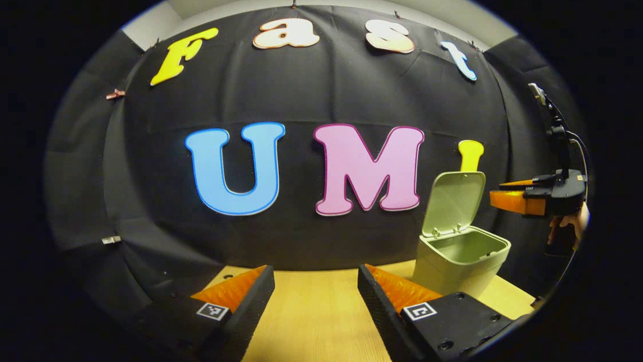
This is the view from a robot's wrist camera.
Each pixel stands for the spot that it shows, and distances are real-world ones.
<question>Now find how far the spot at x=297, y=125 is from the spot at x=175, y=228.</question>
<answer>~623 millimeters.</answer>
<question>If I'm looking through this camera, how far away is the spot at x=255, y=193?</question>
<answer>~527 millimeters.</answer>
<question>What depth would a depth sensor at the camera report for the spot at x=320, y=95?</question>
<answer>~510 millimeters.</answer>
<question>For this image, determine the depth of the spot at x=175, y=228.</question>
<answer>~523 millimeters.</answer>
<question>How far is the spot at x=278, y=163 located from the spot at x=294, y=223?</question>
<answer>~225 millimeters.</answer>
